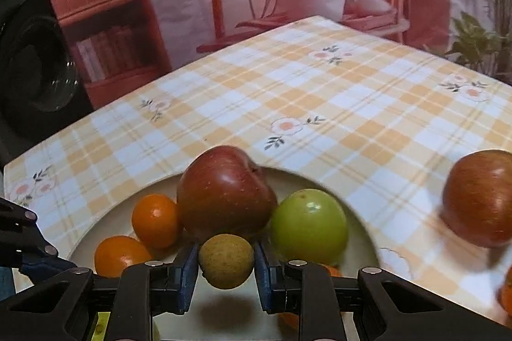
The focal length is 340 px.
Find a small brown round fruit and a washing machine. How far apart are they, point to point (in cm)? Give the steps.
Small brown round fruit: pixel (227, 260), depth ≈ 13.9 cm
Washing machine: pixel (26, 64), depth ≈ 94.6 cm
Offset across the image ≈ 76.1 cm
Depth offset = 94.6 - 13.9 = 80.7 cm
Straight-line distance = √(offset across the image² + depth offset²) = √(76.1² + 80.7²) = 110.9 cm
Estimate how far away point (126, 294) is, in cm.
8.2
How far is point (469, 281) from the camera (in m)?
0.163
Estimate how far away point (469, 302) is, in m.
0.153
